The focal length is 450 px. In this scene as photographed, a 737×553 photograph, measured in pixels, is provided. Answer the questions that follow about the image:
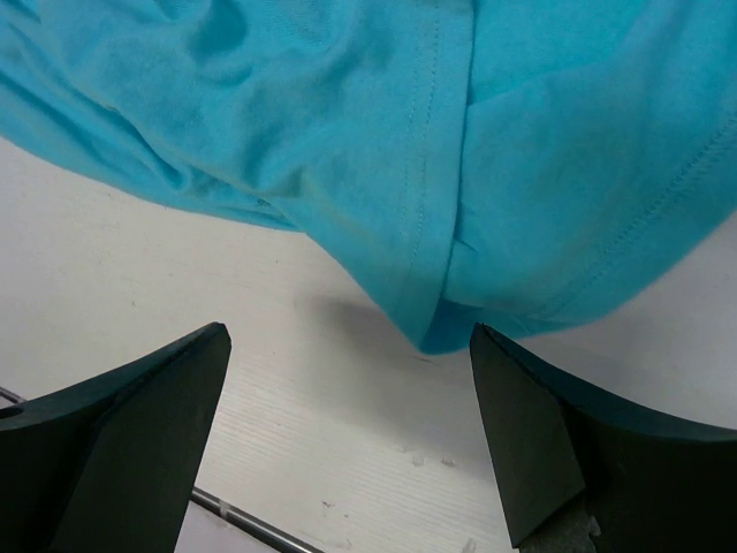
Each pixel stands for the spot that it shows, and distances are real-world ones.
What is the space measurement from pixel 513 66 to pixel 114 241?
21.1cm

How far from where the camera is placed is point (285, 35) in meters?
0.15

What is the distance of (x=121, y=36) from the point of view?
0.17 m

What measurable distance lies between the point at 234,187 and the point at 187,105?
35mm

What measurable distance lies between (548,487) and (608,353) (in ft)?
0.27

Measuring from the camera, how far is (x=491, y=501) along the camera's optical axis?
197 millimetres

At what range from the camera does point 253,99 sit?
0.16 meters

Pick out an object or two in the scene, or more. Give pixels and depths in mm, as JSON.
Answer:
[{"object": "turquoise t-shirt", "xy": [346, 138], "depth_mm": 158}, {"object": "white counter", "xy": [323, 426], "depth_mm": 225}]

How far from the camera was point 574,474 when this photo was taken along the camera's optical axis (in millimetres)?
75

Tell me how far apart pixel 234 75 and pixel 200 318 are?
0.12 meters

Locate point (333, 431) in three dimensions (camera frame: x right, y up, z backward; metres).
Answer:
(-0.018, -0.073, -0.223)

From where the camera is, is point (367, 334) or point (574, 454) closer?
point (574, 454)

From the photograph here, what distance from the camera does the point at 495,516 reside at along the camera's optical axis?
199mm

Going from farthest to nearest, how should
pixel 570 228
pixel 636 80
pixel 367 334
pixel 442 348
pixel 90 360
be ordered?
pixel 90 360 > pixel 367 334 > pixel 442 348 > pixel 570 228 > pixel 636 80

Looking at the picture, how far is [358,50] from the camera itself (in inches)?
5.66

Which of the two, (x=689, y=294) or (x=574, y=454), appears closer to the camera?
(x=574, y=454)

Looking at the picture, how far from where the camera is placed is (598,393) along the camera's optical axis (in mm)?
89

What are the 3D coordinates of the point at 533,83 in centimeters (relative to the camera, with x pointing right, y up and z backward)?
(4.7, 5.7, -12.7)
